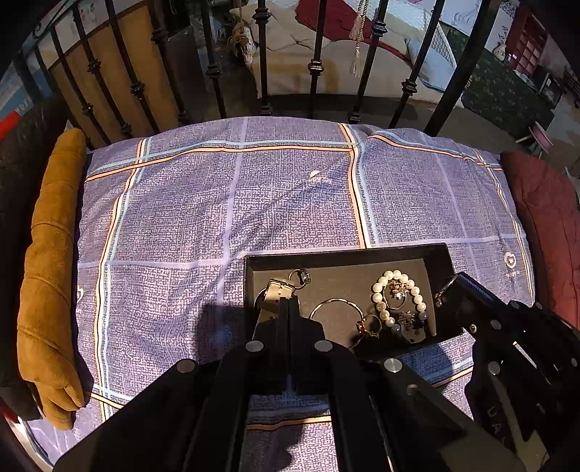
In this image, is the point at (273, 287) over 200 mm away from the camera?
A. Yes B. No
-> B. No
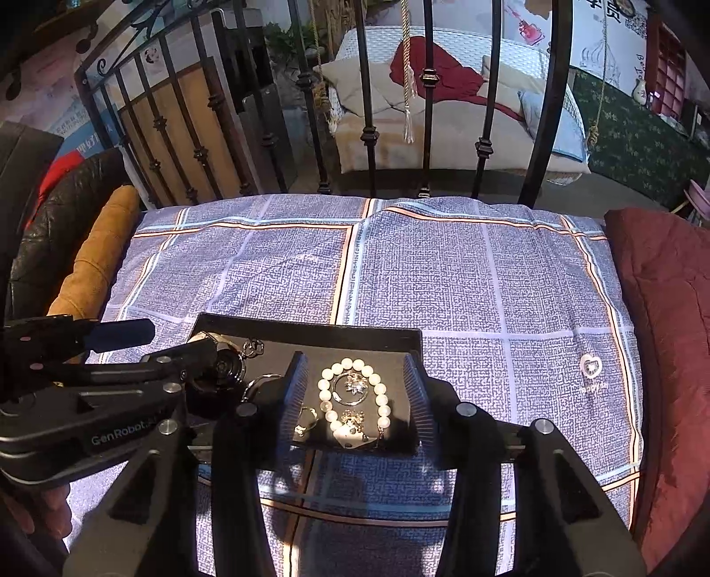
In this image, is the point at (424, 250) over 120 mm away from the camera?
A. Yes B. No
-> A. Yes
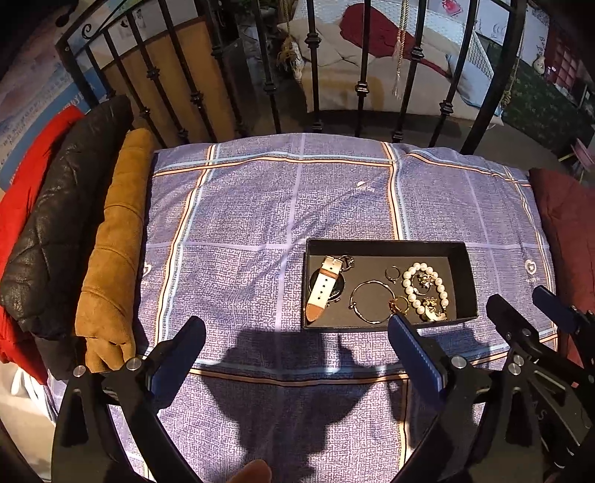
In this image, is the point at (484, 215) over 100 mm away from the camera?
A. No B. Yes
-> B. Yes
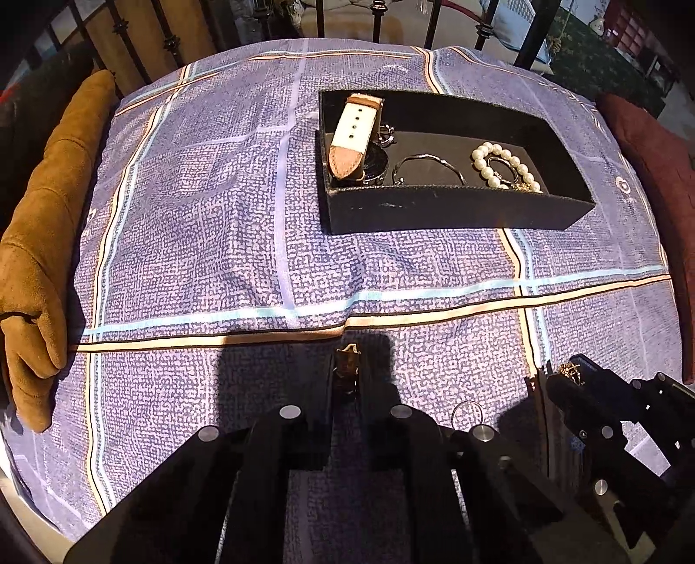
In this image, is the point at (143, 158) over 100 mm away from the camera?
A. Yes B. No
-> A. Yes
